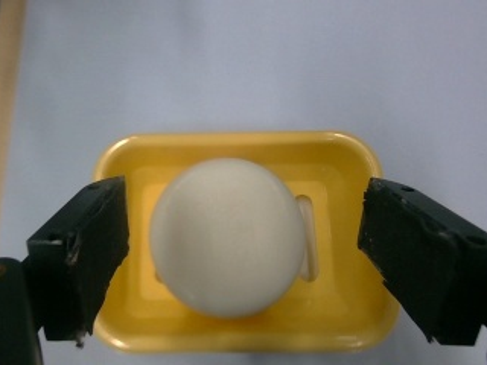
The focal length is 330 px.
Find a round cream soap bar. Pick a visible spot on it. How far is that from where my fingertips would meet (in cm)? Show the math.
Where the fingertips would meet: pixel (237, 201), depth: about 11.2 cm
Round cream soap bar: pixel (229, 233), depth: about 12.8 cm
Forward = object depth - fingertip depth = 12.8 - 11.2 = 1.6 cm
Right of the fingertips: about -0.2 cm
Down from the fingertips: about 1.3 cm
Straight-line distance = sqrt(forward^2 + right^2 + down^2) = sqrt(1.6^2 + (-0.2)^2 + 1.3^2) = 2.1 cm
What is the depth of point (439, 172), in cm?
18.4
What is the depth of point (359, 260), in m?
0.149
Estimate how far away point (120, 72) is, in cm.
20.2
